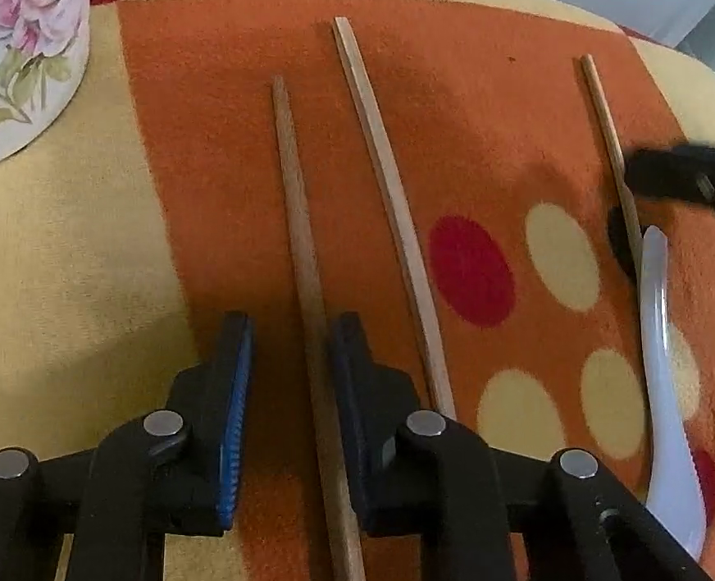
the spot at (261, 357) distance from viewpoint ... 130 millimetres
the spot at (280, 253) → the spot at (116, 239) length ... 46 millimetres
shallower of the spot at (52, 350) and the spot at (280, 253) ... the spot at (52, 350)
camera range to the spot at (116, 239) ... 127 millimetres
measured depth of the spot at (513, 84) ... 190 millimetres
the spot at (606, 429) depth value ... 154 millimetres
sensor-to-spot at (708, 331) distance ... 185 millimetres
